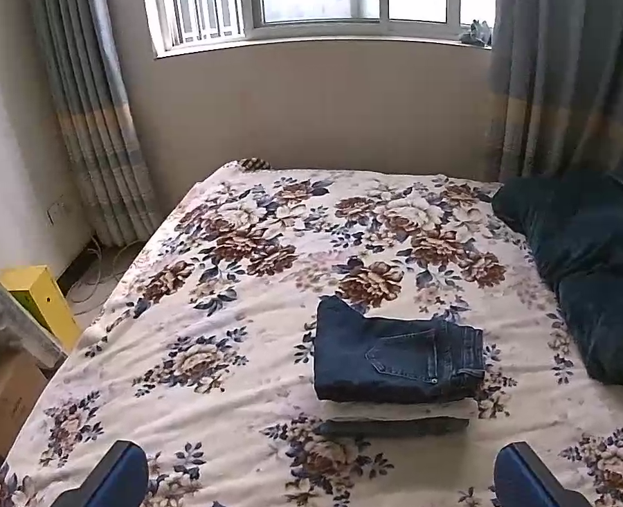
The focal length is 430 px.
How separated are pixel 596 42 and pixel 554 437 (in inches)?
53.60

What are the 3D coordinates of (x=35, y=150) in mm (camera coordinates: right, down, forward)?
(-1260, -523, 1625)

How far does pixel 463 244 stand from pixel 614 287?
0.453 m

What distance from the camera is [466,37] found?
4.561 feet

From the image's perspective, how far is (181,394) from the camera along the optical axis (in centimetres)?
80.2

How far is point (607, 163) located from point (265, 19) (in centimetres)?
148.5

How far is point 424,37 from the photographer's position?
1444 millimetres

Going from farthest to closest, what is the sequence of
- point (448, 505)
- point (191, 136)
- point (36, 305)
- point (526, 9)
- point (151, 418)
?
point (191, 136)
point (36, 305)
point (526, 9)
point (151, 418)
point (448, 505)

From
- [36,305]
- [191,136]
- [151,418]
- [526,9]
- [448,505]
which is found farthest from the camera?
[191,136]

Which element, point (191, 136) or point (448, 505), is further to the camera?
point (191, 136)

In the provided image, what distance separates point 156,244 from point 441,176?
100.0 cm

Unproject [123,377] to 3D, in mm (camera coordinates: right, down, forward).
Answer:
(-423, 264, 853)

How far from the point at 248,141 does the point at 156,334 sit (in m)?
1.056

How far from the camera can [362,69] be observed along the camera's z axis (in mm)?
1494

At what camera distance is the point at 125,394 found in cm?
81.1

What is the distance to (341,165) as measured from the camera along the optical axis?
1.741 m

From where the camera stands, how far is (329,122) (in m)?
1.643

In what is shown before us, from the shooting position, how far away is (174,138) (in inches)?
71.46

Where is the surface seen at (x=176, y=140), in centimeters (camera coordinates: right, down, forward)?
(-60.6, -52.8, 182.3)

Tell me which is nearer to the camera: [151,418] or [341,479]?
[341,479]

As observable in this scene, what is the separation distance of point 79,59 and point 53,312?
41.68 inches

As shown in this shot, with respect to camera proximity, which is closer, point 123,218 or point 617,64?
point 617,64

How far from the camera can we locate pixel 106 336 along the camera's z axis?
0.974 meters
